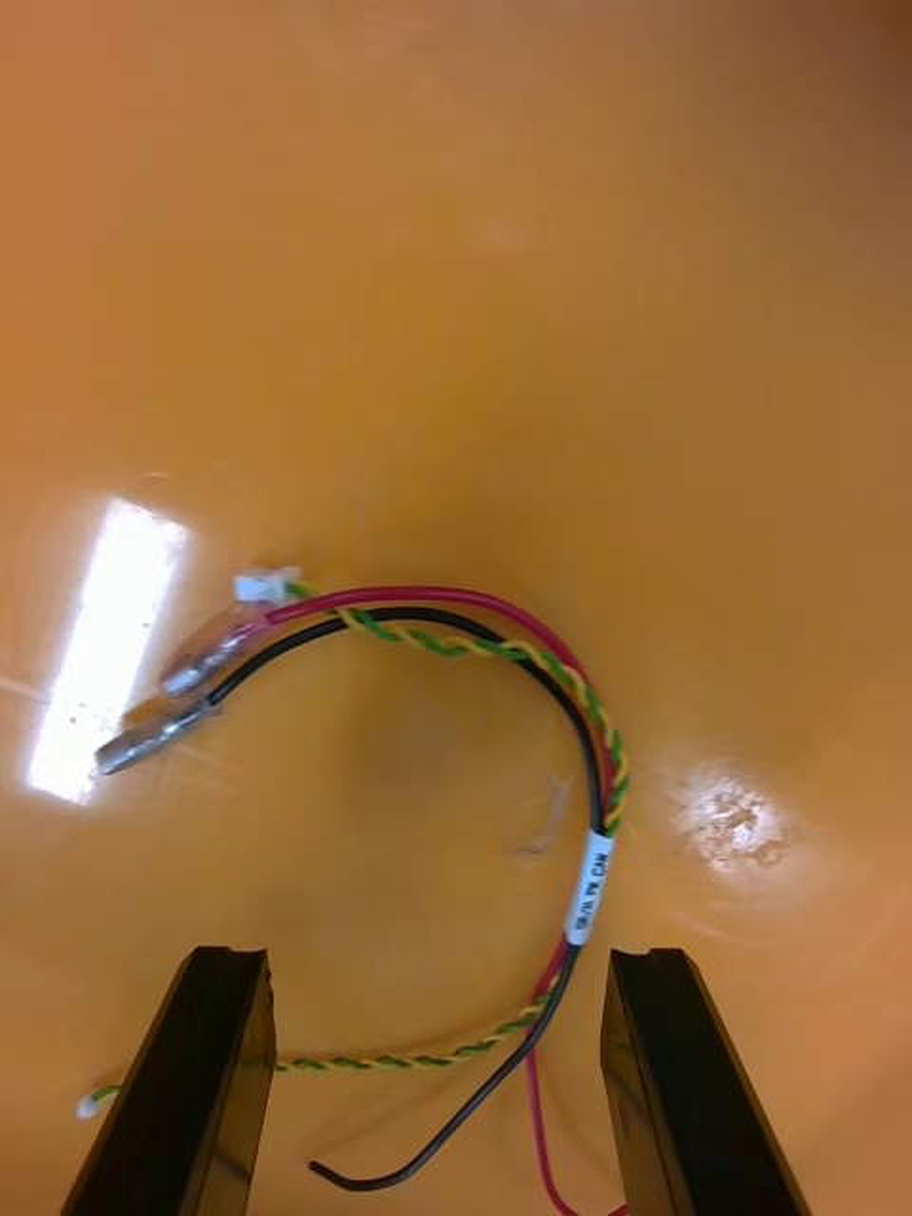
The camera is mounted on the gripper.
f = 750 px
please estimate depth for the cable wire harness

11.4 centimetres

